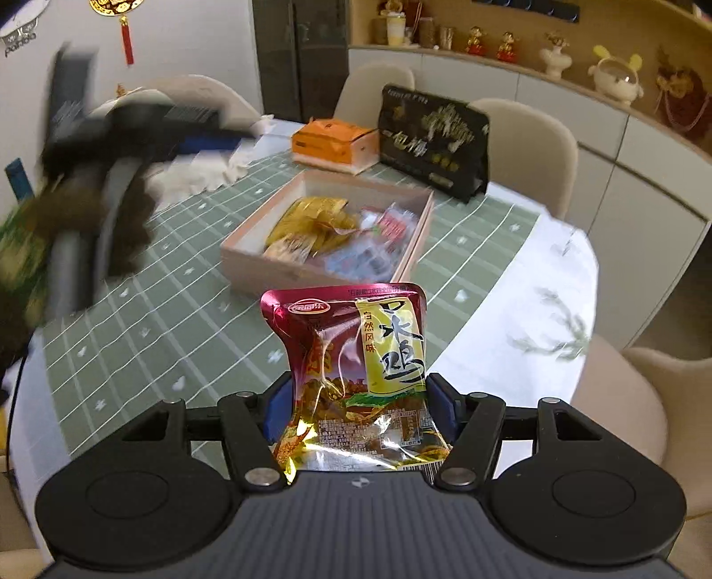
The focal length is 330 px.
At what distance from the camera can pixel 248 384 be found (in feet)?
1.004

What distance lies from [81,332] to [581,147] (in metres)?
1.420

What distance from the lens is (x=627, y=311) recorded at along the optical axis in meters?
1.040

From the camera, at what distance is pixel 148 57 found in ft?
3.996

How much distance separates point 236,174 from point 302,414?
23.69 inches

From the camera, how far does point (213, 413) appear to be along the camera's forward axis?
0.086 metres

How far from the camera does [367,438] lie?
0.119m

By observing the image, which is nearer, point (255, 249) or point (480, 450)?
point (480, 450)

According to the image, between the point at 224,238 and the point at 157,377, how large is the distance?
242mm

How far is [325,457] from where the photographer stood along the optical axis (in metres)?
0.114

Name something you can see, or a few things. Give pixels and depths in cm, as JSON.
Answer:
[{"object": "green checked cloth", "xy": [177, 311], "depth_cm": 37.1}, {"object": "shallow pink box", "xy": [418, 240], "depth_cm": 37.4}]

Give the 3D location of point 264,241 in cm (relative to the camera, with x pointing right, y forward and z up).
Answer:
(-12.9, 42.5, 7.9)

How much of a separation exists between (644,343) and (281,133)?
1588 millimetres

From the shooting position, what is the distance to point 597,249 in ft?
3.404

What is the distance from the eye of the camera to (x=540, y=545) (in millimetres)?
34

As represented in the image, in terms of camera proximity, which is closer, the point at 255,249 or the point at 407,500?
the point at 407,500

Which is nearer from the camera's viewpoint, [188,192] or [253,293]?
[253,293]

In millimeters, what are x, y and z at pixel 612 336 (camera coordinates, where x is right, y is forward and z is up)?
(1107, 1150, -157)
